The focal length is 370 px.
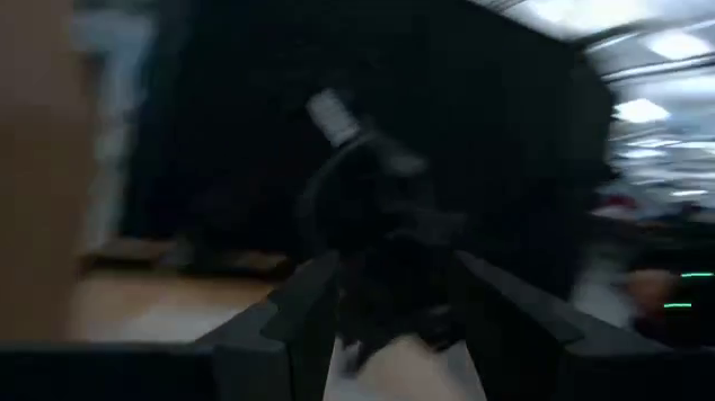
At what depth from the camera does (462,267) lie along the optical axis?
9.5 centimetres

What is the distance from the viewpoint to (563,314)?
6.6cm

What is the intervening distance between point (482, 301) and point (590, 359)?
33 millimetres

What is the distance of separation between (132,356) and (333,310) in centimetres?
6.1

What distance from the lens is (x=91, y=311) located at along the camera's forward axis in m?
0.515

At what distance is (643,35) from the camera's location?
284.0 cm

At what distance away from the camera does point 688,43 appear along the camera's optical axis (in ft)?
9.254

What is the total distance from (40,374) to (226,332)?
27 mm

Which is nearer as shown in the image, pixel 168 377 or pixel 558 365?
pixel 168 377

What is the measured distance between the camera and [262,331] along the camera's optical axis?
0.061 meters

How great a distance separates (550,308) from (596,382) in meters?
0.021

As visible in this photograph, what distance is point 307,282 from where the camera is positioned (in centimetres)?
8.2

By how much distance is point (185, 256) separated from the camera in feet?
2.231

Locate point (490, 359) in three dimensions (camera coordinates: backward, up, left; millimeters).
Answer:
(-81, -36, -30)

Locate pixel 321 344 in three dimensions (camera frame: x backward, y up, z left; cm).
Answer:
(-8.0, -3.2, 0.8)

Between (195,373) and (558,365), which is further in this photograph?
(558,365)

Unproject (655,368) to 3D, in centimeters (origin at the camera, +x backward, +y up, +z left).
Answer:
(-4.0, -1.9, -3.4)

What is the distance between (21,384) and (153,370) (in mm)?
13

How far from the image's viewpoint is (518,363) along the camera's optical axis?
0.069 m
